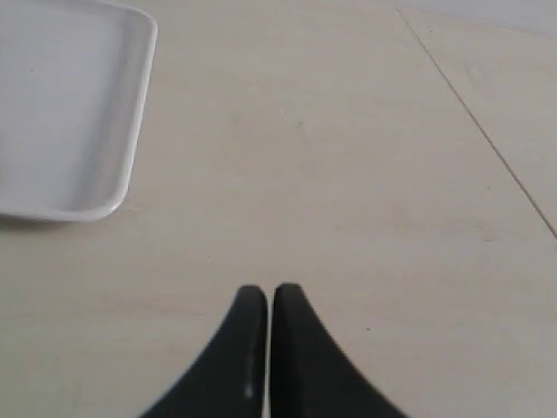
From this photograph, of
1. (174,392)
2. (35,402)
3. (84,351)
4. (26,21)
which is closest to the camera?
(174,392)

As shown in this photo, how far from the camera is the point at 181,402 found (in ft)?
0.246

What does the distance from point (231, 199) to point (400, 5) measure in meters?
0.461

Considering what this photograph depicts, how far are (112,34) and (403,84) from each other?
28.2cm

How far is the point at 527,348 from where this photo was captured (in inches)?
13.80

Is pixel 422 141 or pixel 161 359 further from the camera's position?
pixel 422 141

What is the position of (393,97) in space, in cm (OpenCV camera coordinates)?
(11.1, -10.8, 52.8)

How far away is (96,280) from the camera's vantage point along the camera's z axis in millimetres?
297

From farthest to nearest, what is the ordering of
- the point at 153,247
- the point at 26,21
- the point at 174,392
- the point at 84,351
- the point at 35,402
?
1. the point at 26,21
2. the point at 153,247
3. the point at 84,351
4. the point at 35,402
5. the point at 174,392

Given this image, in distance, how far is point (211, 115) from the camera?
427mm

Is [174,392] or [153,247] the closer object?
[174,392]

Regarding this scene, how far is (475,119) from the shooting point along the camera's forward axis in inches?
21.33

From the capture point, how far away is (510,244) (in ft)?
1.374

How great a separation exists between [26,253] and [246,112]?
208 mm

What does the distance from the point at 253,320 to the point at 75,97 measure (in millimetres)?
344

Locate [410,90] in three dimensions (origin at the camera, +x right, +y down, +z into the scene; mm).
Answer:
(131, -118, 547)

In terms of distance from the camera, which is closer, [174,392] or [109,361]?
[174,392]

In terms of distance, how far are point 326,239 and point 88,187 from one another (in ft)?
0.507

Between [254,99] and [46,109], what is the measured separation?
0.162 metres

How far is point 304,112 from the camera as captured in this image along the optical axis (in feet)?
1.531

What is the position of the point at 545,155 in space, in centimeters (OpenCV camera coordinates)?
(25.3, -5.1, 52.9)

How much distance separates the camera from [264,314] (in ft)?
0.338

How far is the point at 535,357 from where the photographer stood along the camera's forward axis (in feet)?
1.140
